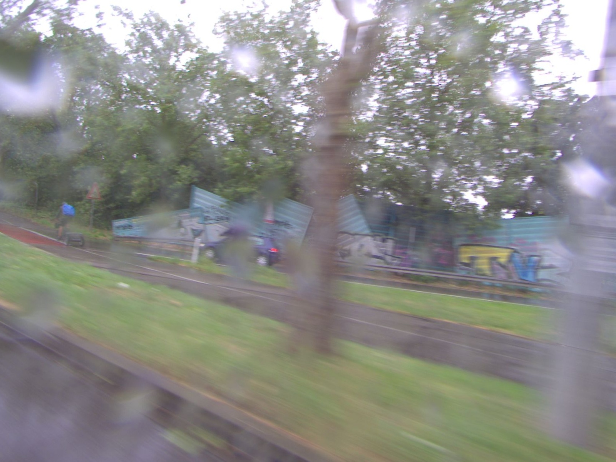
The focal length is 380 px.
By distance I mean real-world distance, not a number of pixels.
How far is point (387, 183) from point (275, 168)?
6711mm

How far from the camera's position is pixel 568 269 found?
9.68 ft

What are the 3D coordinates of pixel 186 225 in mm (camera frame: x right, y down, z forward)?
(-7468, -321, 24072)

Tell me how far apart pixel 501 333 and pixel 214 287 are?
272 inches

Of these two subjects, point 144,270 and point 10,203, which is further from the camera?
point 10,203

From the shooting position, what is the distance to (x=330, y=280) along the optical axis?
3694 mm

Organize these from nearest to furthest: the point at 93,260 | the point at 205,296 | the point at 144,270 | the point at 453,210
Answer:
the point at 205,296
the point at 144,270
the point at 93,260
the point at 453,210

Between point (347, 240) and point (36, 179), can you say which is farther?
point (36, 179)

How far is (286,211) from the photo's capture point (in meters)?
23.3

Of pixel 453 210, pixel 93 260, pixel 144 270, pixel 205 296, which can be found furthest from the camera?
pixel 453 210

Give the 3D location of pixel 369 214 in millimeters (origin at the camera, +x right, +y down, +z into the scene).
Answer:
(3721, -939, 22759)

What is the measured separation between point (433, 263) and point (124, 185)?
71.6 feet

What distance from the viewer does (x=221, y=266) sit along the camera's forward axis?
15.7 metres

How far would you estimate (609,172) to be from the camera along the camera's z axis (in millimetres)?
2809

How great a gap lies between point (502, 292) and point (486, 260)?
204cm

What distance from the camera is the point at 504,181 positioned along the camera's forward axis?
2212 cm

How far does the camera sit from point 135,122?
23.5 meters

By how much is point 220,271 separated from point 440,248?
546 inches

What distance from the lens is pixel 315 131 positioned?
3744mm

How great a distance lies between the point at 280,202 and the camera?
23364 mm

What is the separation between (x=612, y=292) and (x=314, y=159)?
270cm

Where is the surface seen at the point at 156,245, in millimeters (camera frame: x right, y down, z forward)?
(-9216, 882, 23856)

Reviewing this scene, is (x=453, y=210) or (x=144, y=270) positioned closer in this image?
(x=144, y=270)
